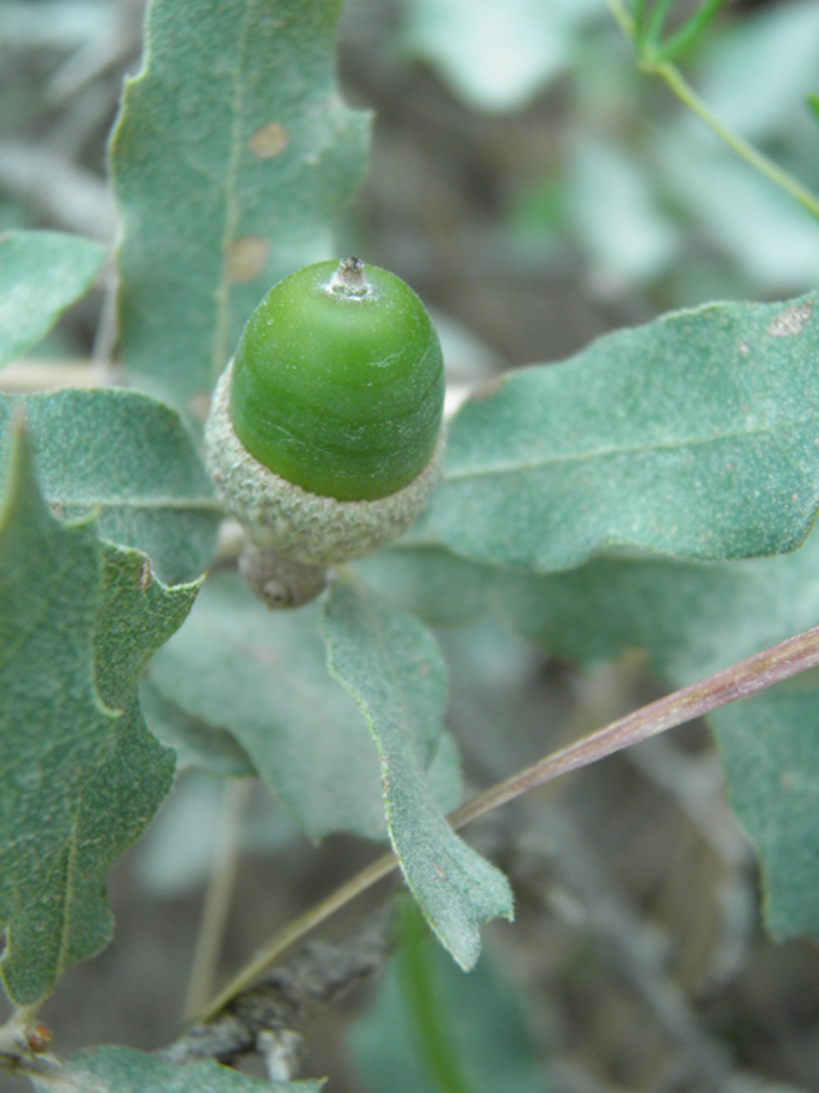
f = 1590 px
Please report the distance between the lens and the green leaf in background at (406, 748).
The green leaf in background at (406, 748) lies at roughly 9.4 cm from the camera.
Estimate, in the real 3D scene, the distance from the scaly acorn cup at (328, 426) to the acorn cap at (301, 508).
A string stretched from the scaly acorn cup at (328, 426) to the acorn cap at (301, 508) would measure 0.6 cm.
